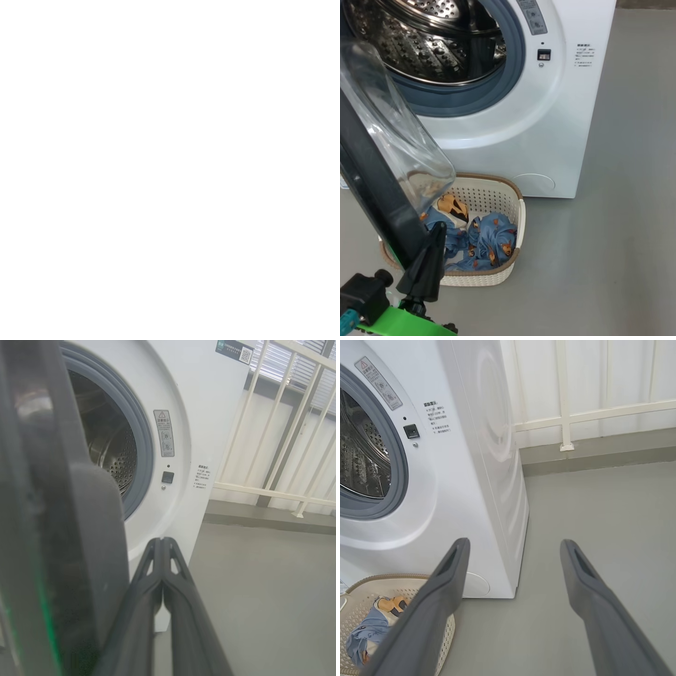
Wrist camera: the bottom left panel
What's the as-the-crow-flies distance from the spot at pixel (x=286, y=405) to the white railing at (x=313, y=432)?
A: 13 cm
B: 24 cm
B
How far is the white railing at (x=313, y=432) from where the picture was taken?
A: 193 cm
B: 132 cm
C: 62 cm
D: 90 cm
B
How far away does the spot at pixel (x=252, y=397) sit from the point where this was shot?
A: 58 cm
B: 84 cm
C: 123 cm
C
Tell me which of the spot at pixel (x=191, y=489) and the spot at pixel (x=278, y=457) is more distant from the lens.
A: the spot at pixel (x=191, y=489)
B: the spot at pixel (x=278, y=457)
B
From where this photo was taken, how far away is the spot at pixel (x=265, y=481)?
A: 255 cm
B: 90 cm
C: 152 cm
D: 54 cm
C
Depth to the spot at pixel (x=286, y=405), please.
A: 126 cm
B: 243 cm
A
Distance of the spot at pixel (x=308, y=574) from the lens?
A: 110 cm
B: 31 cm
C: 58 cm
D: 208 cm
A
